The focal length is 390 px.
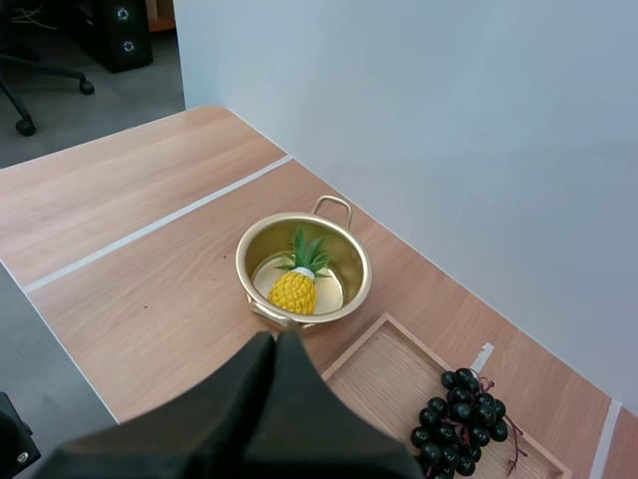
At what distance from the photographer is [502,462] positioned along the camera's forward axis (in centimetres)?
41.6

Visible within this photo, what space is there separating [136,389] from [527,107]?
50.9 centimetres

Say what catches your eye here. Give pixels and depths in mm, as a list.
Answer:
- pineapple [295, 290]: 453 mm
- pot [243, 268]: 444 mm
- tray [384, 384]: 450 mm

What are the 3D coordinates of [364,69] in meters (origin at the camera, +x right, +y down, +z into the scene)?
(0.057, -0.234, 0.516)

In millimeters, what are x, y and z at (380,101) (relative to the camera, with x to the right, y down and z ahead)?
(80, -193, 524)

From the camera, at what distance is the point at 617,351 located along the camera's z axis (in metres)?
0.47

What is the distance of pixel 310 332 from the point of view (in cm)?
48.2

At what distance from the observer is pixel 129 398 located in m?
0.40

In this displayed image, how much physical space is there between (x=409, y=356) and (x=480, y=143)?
0.27 meters

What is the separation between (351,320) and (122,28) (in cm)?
194.4

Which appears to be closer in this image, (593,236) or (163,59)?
(593,236)

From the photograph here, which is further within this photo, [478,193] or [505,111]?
[478,193]

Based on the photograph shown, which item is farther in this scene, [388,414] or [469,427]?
[388,414]

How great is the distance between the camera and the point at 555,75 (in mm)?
374

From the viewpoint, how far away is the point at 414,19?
439mm

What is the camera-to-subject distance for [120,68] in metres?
1.90

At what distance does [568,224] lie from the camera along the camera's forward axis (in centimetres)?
43.5

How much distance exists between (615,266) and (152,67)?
86.60 inches
